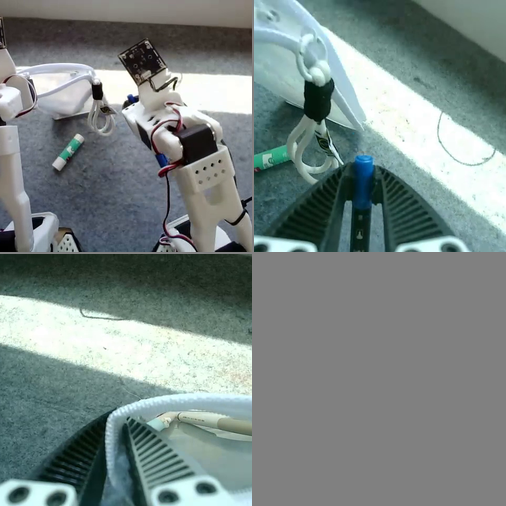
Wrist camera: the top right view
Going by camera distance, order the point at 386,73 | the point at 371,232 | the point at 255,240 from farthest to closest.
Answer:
1. the point at 386,73
2. the point at 371,232
3. the point at 255,240

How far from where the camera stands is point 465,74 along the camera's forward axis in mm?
392

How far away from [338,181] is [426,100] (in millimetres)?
274

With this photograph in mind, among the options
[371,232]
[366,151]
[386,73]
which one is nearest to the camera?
[371,232]

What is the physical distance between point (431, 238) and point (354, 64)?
1.046 ft

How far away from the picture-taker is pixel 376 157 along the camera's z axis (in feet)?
1.040

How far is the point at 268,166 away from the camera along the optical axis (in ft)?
0.919

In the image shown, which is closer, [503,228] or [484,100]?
[503,228]

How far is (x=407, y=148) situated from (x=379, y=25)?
0.214 metres

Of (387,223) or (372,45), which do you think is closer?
(387,223)

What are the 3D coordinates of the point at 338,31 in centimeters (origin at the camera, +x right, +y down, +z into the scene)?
(-6.6, -15.2, 38.0)

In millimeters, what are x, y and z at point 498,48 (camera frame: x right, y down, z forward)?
(200, -131, 405)

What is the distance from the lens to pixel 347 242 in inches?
10.82

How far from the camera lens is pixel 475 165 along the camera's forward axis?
1.107 ft

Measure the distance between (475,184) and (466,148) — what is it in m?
0.051

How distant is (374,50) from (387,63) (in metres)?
0.030

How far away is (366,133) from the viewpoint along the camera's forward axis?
0.328 meters

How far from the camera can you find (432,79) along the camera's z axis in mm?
377

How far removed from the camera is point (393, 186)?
0.358ft

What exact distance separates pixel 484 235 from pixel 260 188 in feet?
0.927

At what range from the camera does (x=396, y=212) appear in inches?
3.65

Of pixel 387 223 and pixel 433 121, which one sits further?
pixel 433 121

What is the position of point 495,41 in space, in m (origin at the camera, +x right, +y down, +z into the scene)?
(0.192, -0.141, 0.399)
